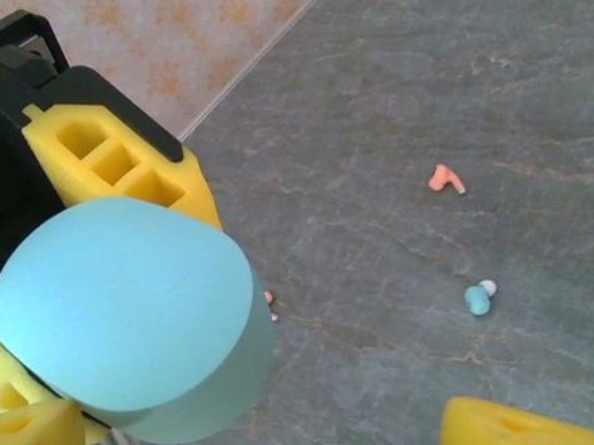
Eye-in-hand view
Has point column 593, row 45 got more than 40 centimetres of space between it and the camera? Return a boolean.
True
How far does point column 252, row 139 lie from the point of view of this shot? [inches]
24.0
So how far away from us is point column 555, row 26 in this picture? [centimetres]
50.2
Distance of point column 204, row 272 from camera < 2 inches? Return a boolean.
False
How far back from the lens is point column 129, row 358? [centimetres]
8.5
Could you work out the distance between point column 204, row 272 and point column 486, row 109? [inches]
17.6
